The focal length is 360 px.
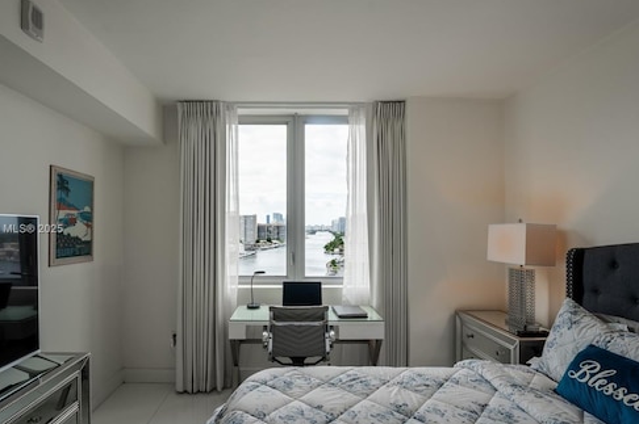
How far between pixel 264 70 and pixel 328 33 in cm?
67

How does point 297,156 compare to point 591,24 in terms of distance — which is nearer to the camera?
point 591,24

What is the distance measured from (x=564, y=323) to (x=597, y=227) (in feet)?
2.51

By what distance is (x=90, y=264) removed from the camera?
2.83 m

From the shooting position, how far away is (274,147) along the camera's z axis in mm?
3628

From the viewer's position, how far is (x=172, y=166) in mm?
3438

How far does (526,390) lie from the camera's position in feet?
5.15

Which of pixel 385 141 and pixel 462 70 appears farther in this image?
pixel 385 141

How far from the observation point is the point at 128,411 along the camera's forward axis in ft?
9.11

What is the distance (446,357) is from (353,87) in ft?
8.13

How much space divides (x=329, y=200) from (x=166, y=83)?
1748mm

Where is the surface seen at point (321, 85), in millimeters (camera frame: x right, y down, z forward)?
(13, -1013, 2968)

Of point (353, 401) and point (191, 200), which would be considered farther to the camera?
point (191, 200)

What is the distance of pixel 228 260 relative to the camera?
327 centimetres

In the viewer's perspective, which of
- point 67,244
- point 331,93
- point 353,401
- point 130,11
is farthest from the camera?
point 331,93

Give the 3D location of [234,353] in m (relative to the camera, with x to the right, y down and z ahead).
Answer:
(-0.74, 1.23, 3.05)

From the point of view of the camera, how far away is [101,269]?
118 inches

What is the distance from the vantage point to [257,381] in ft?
5.87

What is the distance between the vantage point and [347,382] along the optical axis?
1757mm

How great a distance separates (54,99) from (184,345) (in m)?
2.16

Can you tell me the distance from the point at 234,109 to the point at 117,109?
1.08 m

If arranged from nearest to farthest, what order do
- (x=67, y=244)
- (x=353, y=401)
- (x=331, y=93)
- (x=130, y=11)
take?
(x=353, y=401) → (x=130, y=11) → (x=67, y=244) → (x=331, y=93)

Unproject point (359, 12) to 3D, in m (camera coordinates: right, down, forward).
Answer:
(0.21, -1.06, 1.98)
